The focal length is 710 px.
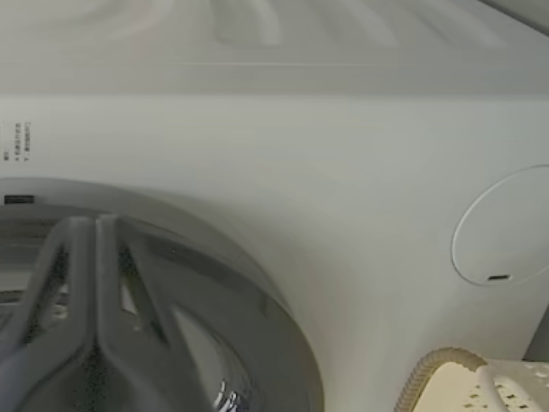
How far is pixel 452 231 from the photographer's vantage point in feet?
1.779

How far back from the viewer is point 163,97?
16.69 inches

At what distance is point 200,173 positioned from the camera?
0.454 metres

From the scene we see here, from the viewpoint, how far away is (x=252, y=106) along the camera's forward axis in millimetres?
439

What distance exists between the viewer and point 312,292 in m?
0.534
